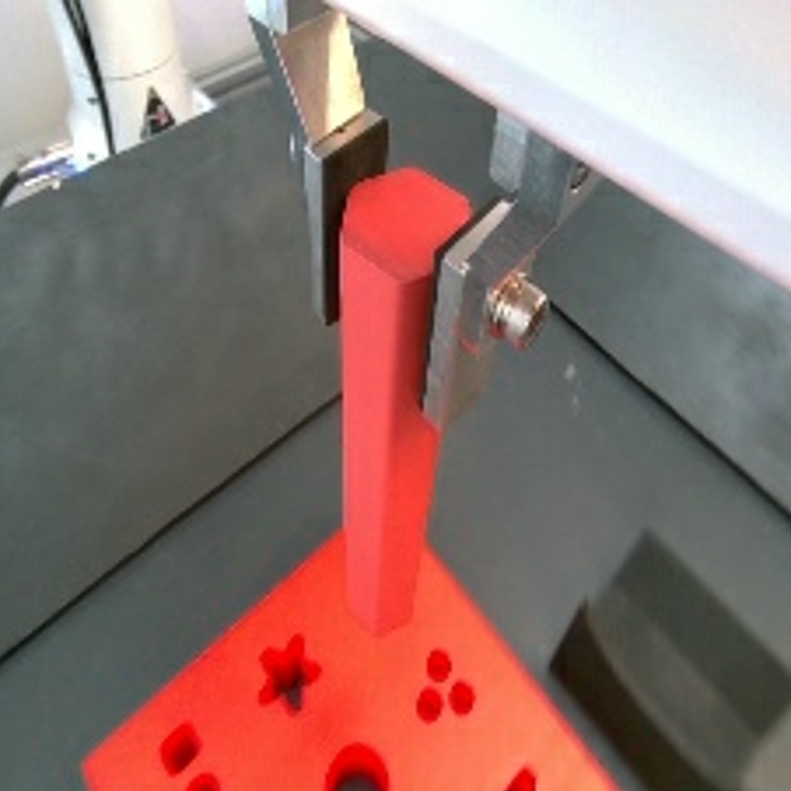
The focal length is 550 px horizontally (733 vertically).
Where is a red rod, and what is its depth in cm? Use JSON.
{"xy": [379, 421], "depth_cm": 15.6}
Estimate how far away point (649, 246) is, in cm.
51.1
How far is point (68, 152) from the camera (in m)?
0.59
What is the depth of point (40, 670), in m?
0.39
